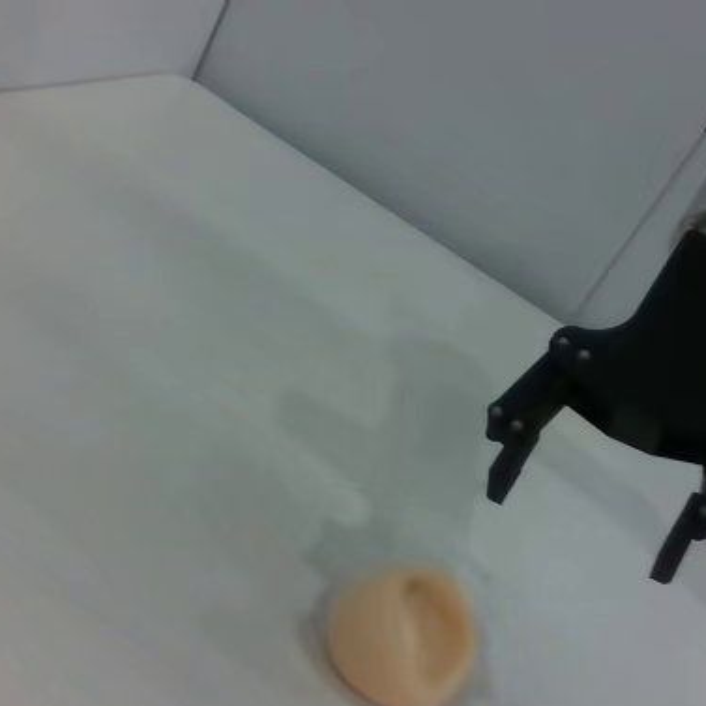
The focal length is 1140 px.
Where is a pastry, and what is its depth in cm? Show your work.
Pixel: (403, 639)
Opposite edges: (324, 640), (476, 640)
Apparent span = 476 - 324 = 152 px
Real span ≈ 6.3 cm
Depth = focal length * real span / apparent span = 1140 * 6.3 / 152 = 47.2 cm
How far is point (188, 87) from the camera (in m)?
0.95
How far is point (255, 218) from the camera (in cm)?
80.2
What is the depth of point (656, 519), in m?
0.73
